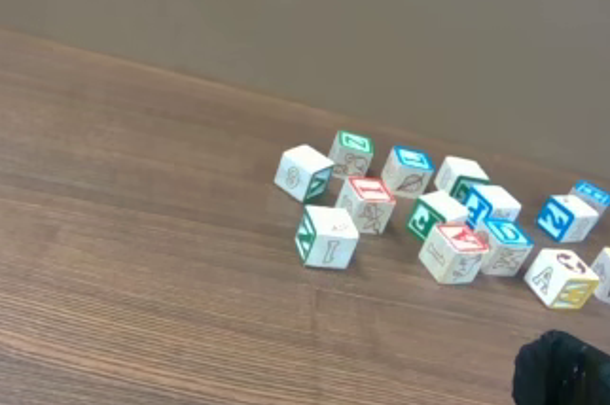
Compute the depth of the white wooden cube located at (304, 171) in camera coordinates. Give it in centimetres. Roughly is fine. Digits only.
46
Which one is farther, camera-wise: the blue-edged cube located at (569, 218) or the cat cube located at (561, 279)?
blue-edged cube
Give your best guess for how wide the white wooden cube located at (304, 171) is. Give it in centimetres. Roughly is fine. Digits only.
4
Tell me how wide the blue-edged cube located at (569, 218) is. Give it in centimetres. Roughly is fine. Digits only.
4
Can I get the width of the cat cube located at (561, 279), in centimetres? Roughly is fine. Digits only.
4
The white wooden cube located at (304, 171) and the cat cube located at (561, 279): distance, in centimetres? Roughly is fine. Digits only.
19
